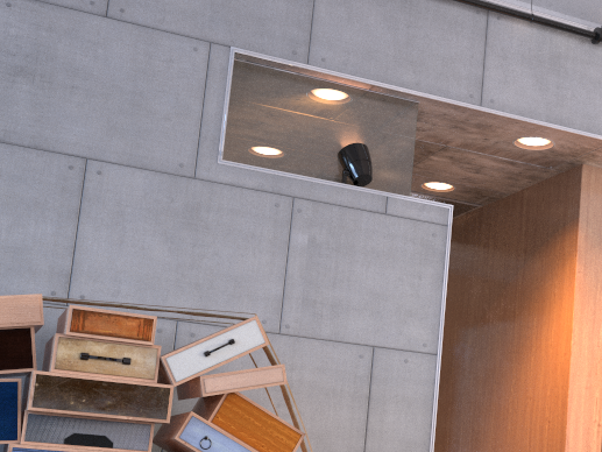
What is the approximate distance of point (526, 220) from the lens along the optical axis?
22.9 feet

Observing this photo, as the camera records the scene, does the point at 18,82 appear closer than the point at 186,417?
No

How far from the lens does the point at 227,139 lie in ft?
17.4

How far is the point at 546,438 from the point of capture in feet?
20.4

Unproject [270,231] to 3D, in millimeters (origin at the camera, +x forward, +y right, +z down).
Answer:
(5182, -147, 29)

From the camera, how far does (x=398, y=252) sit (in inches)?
212

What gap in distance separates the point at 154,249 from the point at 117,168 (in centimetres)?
42

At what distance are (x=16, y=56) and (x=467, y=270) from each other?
391cm

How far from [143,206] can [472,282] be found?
3329mm

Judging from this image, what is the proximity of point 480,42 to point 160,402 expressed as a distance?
2842 mm

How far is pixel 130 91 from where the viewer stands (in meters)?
5.10

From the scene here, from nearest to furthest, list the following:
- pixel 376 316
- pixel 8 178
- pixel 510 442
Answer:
1. pixel 8 178
2. pixel 376 316
3. pixel 510 442

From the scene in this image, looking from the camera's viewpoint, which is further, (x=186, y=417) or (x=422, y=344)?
(x=422, y=344)

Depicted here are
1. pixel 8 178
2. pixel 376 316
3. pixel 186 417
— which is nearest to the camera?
pixel 186 417

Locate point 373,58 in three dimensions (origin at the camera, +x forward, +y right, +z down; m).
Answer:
(5.53, 0.38, -0.88)

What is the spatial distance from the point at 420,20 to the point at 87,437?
2906mm

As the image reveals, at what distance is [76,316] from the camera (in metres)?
4.06

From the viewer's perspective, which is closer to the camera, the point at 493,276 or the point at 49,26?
the point at 49,26

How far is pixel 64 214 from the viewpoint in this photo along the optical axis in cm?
490

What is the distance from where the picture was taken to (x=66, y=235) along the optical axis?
4886mm

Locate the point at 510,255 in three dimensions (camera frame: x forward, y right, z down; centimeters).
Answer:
(711, 146, 20)

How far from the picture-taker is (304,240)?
5226mm
